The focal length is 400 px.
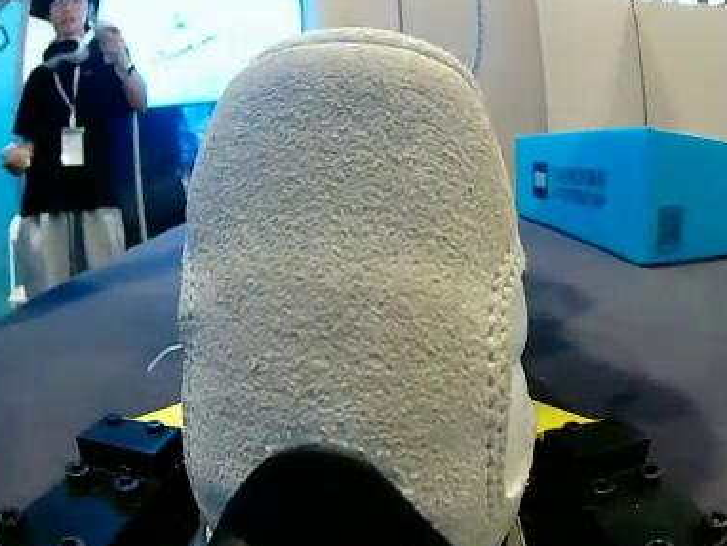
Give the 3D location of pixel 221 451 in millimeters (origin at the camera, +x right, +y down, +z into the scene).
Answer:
(-25, 33, 64)

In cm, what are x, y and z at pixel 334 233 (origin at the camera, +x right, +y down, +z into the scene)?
(-0.5, -0.7, 6.6)

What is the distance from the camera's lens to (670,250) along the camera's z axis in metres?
0.33

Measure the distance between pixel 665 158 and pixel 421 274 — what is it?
0.40 metres

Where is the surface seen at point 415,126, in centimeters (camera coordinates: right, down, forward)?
(0.9, -2.6, 6.9)

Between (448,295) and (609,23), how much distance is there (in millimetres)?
2360

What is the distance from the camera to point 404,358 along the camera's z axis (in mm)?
63

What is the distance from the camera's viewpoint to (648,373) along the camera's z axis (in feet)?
0.56

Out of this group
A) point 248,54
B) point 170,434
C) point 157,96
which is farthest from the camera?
point 248,54

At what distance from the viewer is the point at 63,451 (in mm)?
127

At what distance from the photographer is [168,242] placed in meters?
0.58

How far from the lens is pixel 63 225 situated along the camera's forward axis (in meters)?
1.00

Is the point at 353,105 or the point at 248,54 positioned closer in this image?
the point at 353,105

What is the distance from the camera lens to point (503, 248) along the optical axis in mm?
72

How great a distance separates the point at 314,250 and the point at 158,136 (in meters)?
2.03

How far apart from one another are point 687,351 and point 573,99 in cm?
183.9

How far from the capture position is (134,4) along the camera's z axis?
1.31 metres

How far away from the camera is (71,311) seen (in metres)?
0.29

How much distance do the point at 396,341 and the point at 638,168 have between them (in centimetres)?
40.0

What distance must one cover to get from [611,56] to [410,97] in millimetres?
2276

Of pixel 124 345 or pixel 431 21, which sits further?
pixel 431 21

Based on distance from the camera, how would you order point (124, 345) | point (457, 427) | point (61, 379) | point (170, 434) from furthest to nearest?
point (124, 345), point (61, 379), point (170, 434), point (457, 427)

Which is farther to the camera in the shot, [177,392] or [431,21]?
[431,21]
